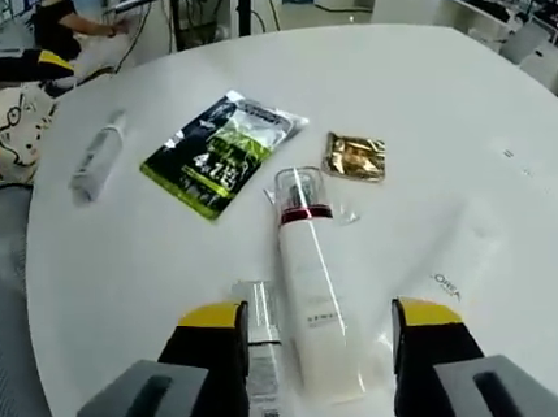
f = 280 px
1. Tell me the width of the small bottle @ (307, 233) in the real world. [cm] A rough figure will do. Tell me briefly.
The span of the small bottle @ (307, 233) from edge to edge is 3 centimetres.
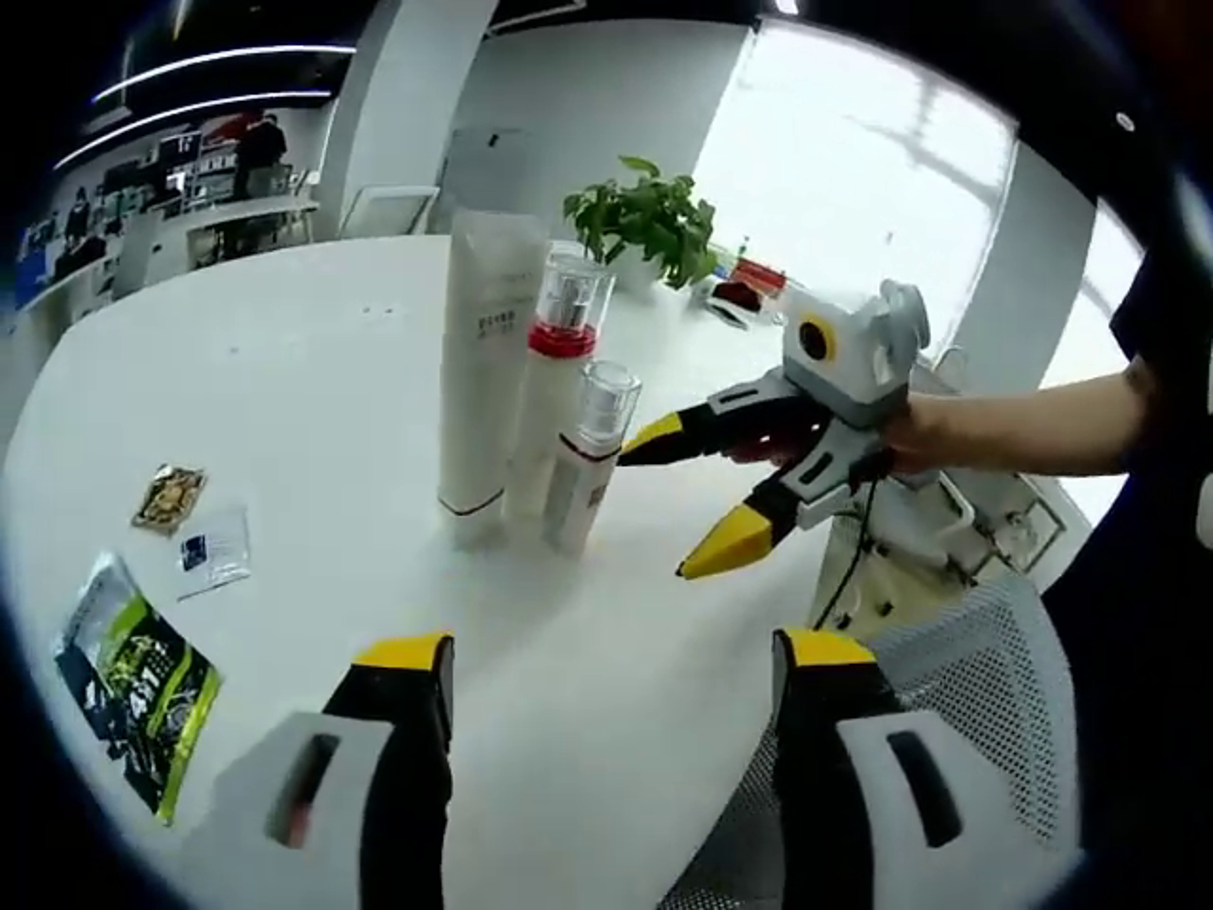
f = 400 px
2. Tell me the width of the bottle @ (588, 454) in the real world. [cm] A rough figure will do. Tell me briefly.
The span of the bottle @ (588, 454) from edge to edge is 3 centimetres.
